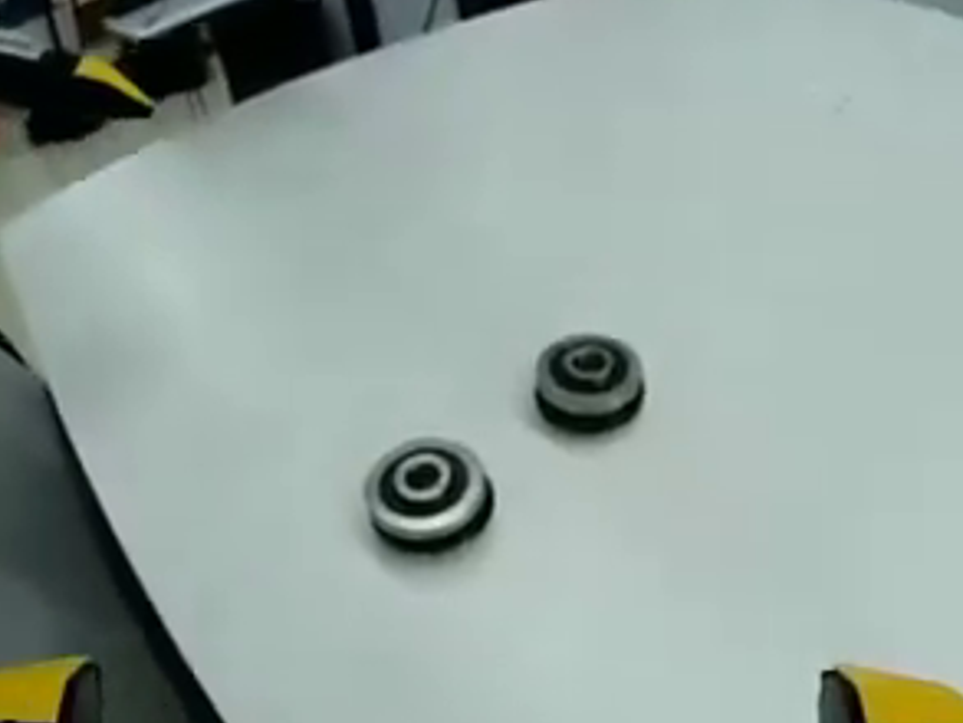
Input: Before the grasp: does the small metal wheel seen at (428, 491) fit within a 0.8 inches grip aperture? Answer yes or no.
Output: No.
